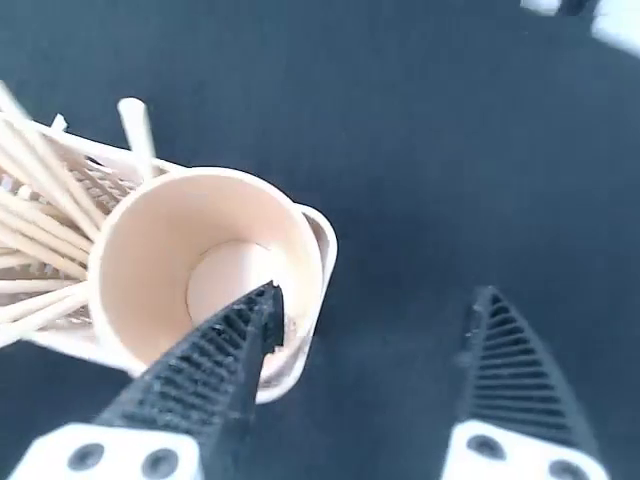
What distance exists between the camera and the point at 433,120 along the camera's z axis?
1.163 ft

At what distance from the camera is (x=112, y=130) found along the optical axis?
0.319 meters

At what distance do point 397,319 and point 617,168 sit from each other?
22.4 cm

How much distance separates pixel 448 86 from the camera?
0.361 meters

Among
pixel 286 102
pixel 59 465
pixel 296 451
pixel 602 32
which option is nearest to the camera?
pixel 59 465

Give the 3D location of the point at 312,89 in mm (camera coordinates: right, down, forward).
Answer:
(-1, -109, 344)

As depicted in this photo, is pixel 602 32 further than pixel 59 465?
Yes

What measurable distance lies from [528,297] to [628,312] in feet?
0.277

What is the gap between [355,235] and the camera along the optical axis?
332mm

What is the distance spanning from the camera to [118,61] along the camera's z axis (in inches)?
12.87

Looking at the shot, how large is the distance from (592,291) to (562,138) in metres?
0.123

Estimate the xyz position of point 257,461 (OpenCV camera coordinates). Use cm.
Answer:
(-3.7, 14.9, 29.8)

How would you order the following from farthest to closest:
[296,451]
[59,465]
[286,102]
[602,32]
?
1. [602,32]
2. [286,102]
3. [296,451]
4. [59,465]

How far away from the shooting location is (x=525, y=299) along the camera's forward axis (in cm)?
34.3

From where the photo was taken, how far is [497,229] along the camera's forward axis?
1.143 feet

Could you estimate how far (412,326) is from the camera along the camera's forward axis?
32.7 cm

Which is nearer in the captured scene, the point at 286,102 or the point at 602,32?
the point at 286,102

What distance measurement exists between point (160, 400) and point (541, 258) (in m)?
0.332

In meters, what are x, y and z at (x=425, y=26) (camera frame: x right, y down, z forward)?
(0.089, -0.166, 0.366)

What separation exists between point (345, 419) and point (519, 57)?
1.032ft

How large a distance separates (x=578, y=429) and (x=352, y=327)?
0.245 metres

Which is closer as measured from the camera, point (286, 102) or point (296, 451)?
point (296, 451)

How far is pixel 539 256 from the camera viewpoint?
1.148 feet
